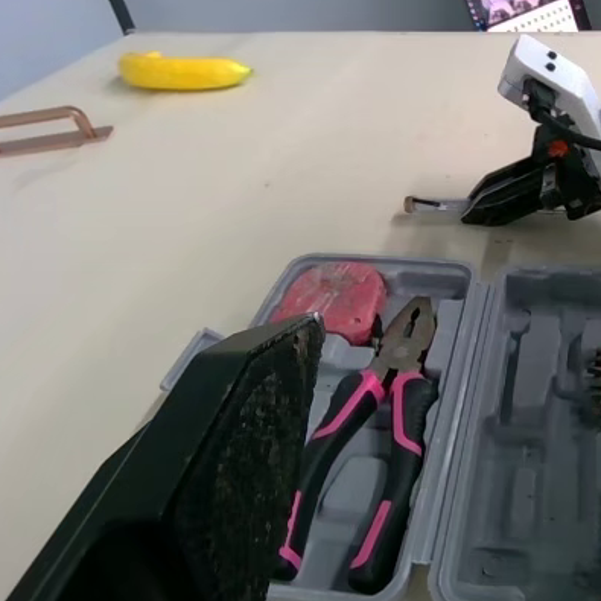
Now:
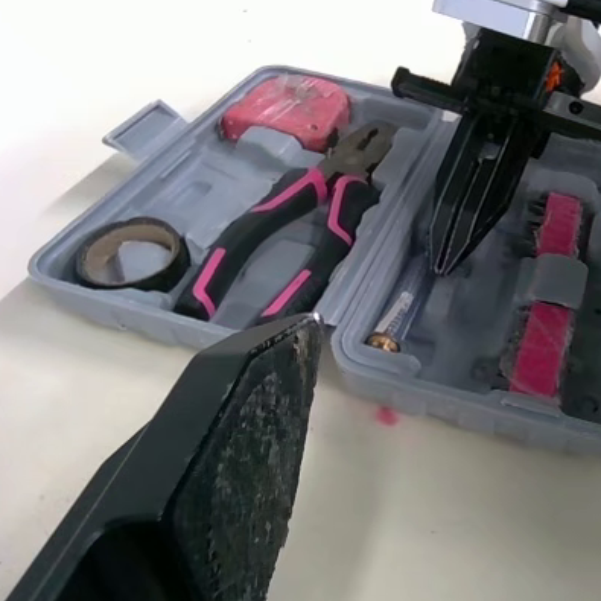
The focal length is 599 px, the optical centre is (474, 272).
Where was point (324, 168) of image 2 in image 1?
[377, 367]
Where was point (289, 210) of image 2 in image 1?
[352, 424]
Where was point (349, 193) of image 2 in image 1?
[408, 395]
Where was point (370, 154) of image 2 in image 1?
[418, 340]
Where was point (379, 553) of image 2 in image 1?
out of view
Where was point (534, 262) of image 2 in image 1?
out of view
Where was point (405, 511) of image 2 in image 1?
out of view
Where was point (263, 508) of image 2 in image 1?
on the gripper
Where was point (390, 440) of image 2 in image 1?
out of view
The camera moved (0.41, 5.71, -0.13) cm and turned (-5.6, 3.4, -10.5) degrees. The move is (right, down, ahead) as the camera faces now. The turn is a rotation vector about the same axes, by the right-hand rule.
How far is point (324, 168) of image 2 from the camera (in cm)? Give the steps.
Same point in image 1: (377, 367)
Lens distortion: small
With the camera's turn undone = (377, 367) rotated by (5.6, -3.4, 10.5) degrees = (331, 286)
Disparity in y = 286 - 168 = 118 px
Pixels from centre = 286 - 272 = 14 px
Depth = (focal length * move down - pixels from centre * move ahead) / disparity = (599 * 5.71 - 14 * (-0.13)) / 118 = (3420.29 - (-1.82)) / 118 = 3422.11 / 118 = 29.0 cm
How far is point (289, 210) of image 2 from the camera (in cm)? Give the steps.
Same point in image 1: (352, 424)
Lens distortion: small
With the camera's turn undone = (352, 424) rotated by (5.6, -3.4, 10.5) degrees = (297, 337)
Disparity in y = 337 - 210 = 127 px
Pixels from centre = 337 - 272 = 65 px
Depth = (focal length * move down - pixels from centre * move ahead) / disparity = (599 * 5.71 - 65 * (-0.13)) / 127 = (3420.29 - (-8.45)) / 127 = 3428.74 / 127 = 27.0 cm
